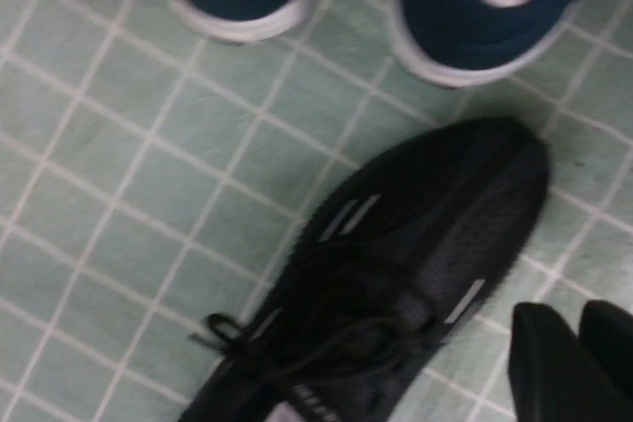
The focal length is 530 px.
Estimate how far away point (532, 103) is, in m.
0.274
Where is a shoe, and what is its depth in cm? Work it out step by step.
Position in the image: (411, 241)
Edges: (306, 226), (433, 354)
Span in the image = sqrt((433 - 306)^2 + (354 - 226)^2) = 180 px
Physical span ≈ 8.8 cm
Depth = focal length * physical span / span in the image = 530 * 8.8 / 180 = 25.9 cm
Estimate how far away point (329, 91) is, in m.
0.276
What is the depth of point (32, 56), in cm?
28.0
